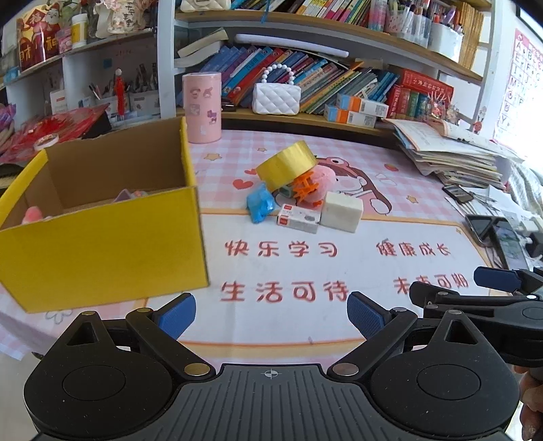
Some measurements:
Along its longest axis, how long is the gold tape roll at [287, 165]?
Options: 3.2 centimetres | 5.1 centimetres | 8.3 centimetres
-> 8.3 centimetres
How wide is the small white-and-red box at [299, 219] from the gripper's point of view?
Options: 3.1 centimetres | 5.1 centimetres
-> 3.1 centimetres
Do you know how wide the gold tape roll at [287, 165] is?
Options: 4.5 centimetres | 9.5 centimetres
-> 4.5 centimetres
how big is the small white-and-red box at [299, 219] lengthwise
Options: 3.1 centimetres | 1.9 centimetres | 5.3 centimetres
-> 5.3 centimetres
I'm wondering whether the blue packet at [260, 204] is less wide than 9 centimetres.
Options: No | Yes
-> Yes
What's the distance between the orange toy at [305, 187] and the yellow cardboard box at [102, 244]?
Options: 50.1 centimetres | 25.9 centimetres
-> 25.9 centimetres
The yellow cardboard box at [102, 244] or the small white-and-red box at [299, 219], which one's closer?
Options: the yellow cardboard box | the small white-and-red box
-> the yellow cardboard box
